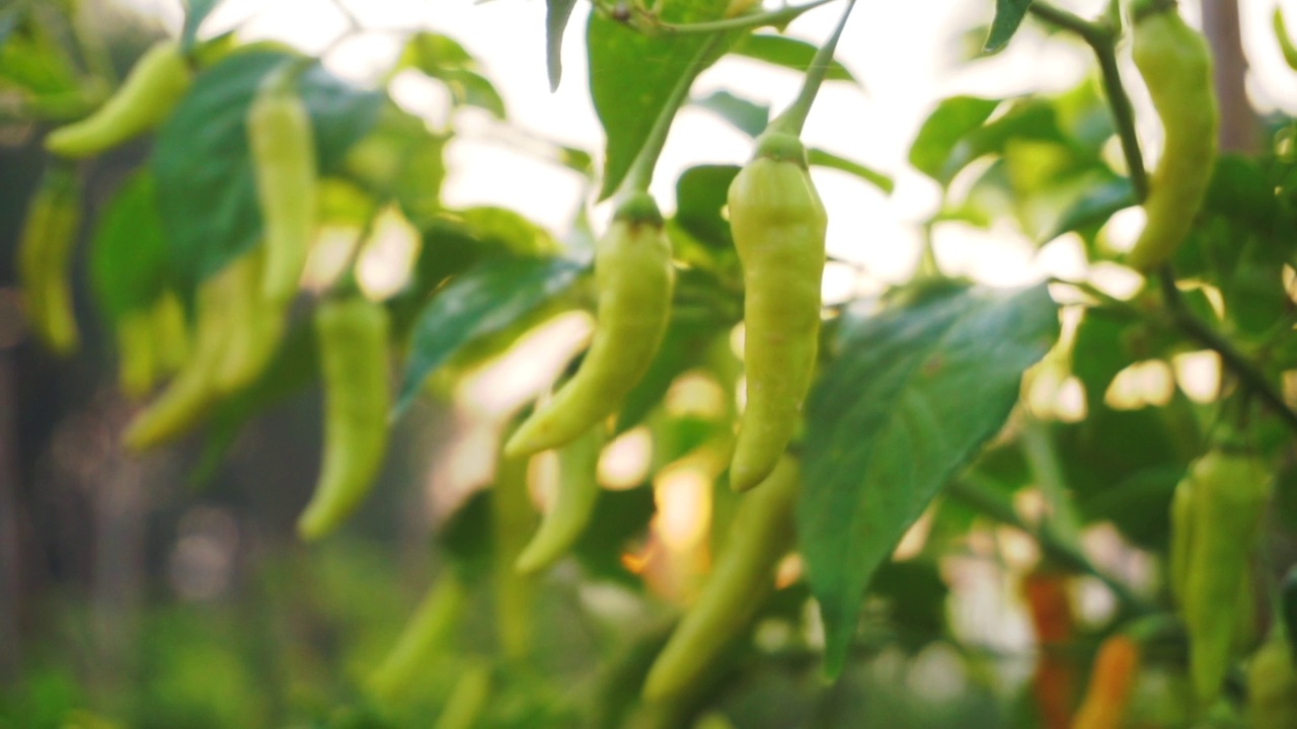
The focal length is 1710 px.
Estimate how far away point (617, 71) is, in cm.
34.9
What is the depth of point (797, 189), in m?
0.317
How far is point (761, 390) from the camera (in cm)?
32.2
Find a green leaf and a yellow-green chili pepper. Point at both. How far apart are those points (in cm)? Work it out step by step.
Green leaf: pixel (903, 428), depth ≈ 36.0 cm
Yellow-green chili pepper: pixel (776, 298), depth ≈ 31.7 cm
Offset across the image ≈ 4.0 cm
Depth offset = 36.0 − 31.7 = 4.3 cm
Total distance = √(offset across the image² + depth offset²) = √(4.0² + 4.3²) = 5.9 cm
